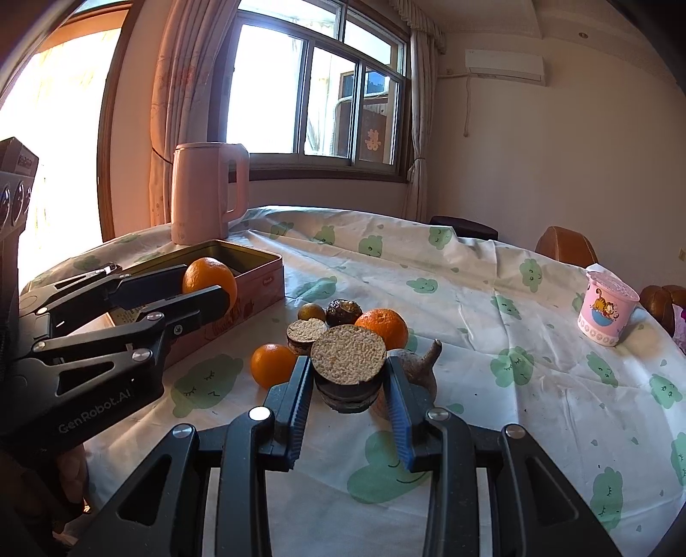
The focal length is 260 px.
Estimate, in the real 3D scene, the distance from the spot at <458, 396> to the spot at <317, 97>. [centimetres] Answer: Estimated: 187.5 cm.
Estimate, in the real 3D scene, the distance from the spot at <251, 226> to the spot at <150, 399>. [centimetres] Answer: Estimated: 52.2 cm.
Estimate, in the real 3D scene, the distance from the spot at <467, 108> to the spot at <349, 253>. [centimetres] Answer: Estimated: 250.7 cm.
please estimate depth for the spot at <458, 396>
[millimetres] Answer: It's 179 mm away.
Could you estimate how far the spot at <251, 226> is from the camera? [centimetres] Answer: 53.7 cm from the camera.
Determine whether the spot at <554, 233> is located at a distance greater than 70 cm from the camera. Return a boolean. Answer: True
